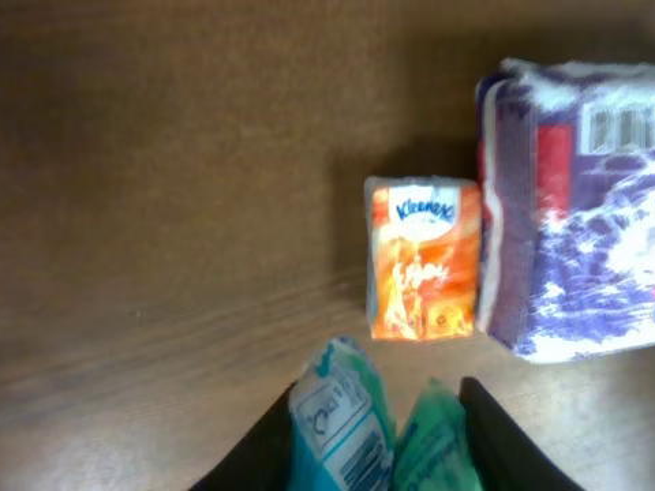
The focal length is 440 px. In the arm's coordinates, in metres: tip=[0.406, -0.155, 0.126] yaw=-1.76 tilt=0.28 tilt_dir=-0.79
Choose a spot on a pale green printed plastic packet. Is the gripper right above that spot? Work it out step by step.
Pale green printed plastic packet: pixel (434, 468)
Spot straight below the gripper: (384, 403)
Gap right in the picture ≈ 0.005 m
Gap up in the picture ≈ 0.002 m
Picture right, in the arm's axes = (cos(yaw), sin(yaw)) = (cos(-1.76), sin(-1.76)) = (-0.188, -0.982)
Picture up, in the arm's axes = (-sin(yaw), cos(yaw)) = (0.982, -0.188)
Move = gap right × picture right + gap up × picture up = 0.005 × (-0.188, -0.982) + 0.002 × (0.982, -0.188) = (0.001, -0.005) m
Goal = tip + move = (0.406, -0.155) + (0.001, -0.005) = (0.407, -0.160) m
Distance to move = √(0.001² + (-0.005)²) = 0.005 m
Lined up (within 0.02 m)? 0.005 < 0.02, so yes
